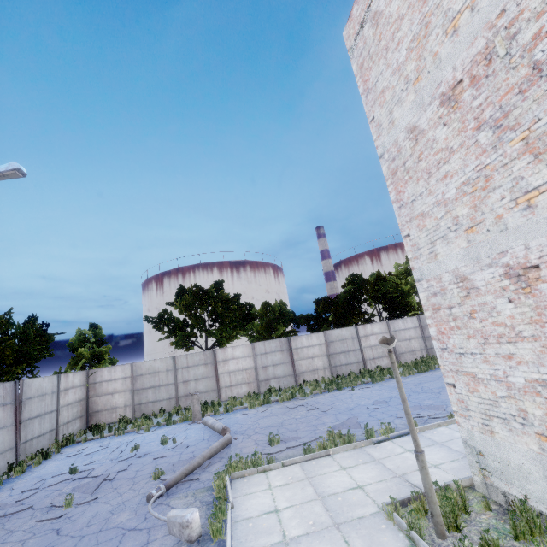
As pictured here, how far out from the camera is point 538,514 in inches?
176

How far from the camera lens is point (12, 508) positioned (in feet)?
27.3

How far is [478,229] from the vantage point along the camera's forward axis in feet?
16.1

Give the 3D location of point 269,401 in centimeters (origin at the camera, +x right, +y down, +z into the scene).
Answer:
(-23, 778, 1666)

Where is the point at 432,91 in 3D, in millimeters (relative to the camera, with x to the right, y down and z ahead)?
(3219, -3685, 5523)

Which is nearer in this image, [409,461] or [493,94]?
[493,94]

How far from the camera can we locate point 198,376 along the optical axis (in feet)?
65.4

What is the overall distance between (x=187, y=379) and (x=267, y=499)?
14731 mm

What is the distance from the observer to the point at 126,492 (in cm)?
807

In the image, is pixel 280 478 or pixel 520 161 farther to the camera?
pixel 280 478

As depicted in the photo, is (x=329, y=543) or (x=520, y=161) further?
(x=329, y=543)

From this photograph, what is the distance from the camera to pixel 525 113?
13.1ft

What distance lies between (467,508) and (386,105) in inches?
345

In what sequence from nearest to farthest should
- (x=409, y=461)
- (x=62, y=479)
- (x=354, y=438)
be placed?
(x=409, y=461) < (x=354, y=438) < (x=62, y=479)

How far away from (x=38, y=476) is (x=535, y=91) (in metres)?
17.8

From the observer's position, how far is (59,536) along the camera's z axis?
643cm

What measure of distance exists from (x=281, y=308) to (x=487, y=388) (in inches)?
956

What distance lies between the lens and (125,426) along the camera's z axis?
16828 millimetres

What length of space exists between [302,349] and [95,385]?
14957 millimetres

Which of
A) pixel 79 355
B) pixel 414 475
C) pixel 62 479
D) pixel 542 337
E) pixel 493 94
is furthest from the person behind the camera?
pixel 79 355

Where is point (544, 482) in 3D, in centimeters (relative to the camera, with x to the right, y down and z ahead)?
(428, 330, 431)

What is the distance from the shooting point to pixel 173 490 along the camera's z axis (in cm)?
776

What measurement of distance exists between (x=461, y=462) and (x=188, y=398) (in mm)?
17210
